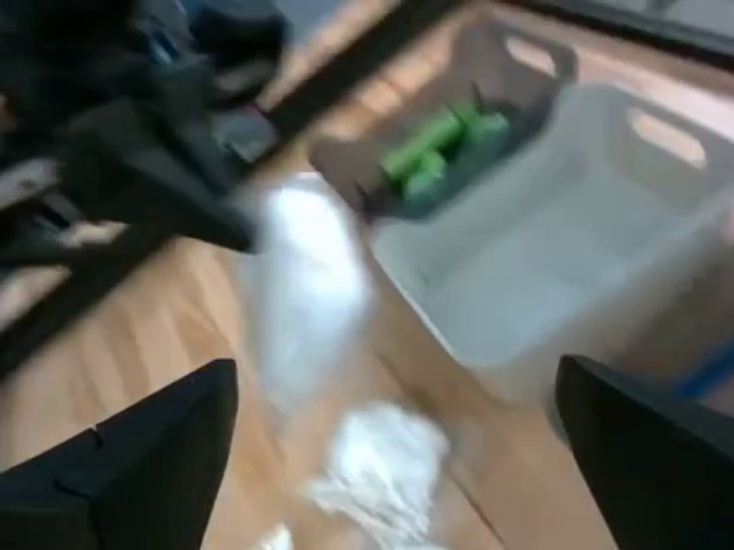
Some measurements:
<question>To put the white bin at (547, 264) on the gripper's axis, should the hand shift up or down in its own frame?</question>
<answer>Down.</answer>
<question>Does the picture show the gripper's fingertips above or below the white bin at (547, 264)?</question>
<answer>Below.</answer>
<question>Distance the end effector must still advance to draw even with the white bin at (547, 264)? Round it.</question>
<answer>Around 28 cm.</answer>
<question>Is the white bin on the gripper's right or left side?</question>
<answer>Right.</answer>
